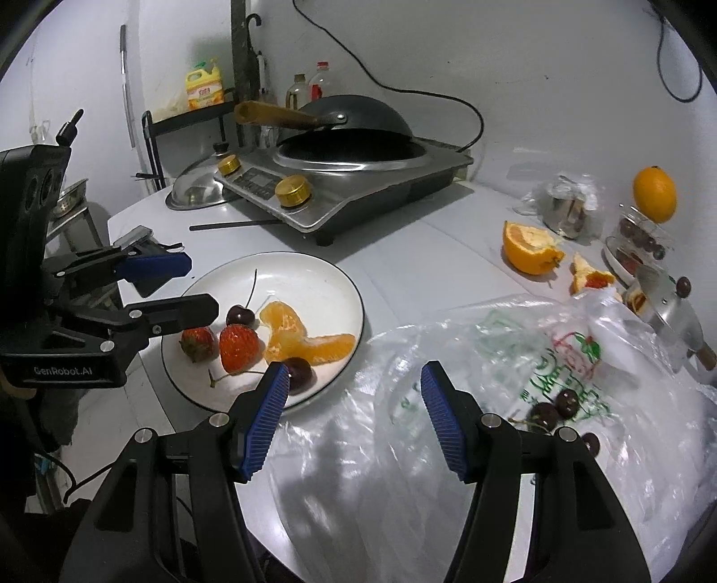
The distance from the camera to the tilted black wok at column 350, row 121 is 16.6 inches.
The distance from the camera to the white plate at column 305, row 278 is 11.3 inches.
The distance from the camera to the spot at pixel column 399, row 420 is 7.4 inches.
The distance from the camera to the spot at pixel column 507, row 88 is 15.5 inches.
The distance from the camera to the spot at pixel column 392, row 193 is 14.7 inches.
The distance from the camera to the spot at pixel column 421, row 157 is 15.3 inches.
